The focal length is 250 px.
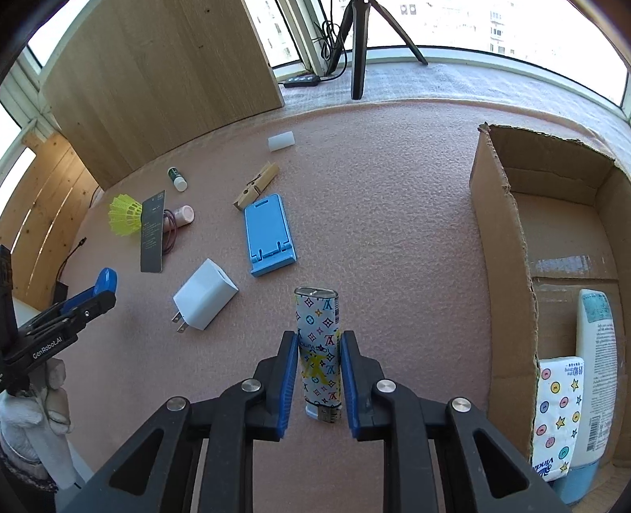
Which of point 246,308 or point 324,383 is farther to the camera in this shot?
point 246,308

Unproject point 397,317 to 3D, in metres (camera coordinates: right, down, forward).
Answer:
(0.052, 0.038, 0.148)

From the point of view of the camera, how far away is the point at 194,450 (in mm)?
51

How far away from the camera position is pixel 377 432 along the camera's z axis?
2.31 inches

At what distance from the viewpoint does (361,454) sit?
0.112 metres

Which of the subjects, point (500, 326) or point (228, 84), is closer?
point (500, 326)

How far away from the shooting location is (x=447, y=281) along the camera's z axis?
14.8cm

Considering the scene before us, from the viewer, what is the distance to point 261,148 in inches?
11.05

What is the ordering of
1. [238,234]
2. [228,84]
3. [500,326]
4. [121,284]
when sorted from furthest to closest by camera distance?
[228,84] > [121,284] > [238,234] > [500,326]

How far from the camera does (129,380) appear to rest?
184mm

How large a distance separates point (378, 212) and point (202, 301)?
15.1 centimetres

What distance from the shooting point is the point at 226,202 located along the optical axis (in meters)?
0.250

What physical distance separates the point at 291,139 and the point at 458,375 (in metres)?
0.270

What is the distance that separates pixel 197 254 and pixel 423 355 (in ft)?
0.706

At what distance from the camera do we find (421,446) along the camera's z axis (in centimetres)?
4.5

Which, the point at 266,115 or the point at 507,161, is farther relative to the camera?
the point at 266,115

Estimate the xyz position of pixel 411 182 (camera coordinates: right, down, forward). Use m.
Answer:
(0.081, -0.064, 0.194)

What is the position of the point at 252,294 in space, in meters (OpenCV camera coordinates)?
(-0.049, 0.029, 0.186)

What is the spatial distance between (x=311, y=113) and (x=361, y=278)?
9.24 inches

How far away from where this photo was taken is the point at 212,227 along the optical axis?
0.779ft

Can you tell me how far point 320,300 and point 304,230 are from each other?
0.102 metres

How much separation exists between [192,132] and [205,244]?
0.905ft

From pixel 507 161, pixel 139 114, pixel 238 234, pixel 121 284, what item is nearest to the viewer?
pixel 507 161
